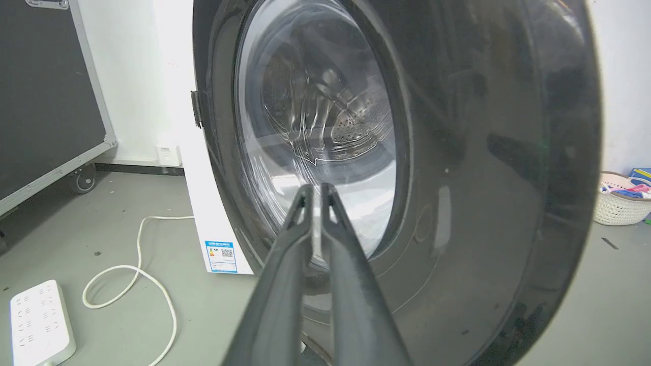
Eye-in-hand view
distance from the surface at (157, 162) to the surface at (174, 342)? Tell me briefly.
Between the surface at (157, 162) and the surface at (174, 342), the distance is 844 millimetres.
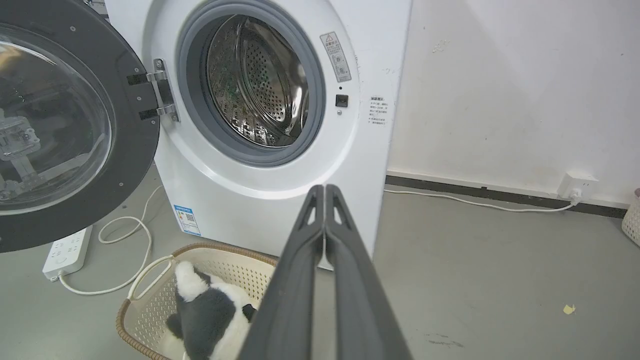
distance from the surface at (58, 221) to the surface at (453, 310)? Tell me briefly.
Between the surface at (58, 221) and the surface at (453, 310), the distance is 880 millimetres.
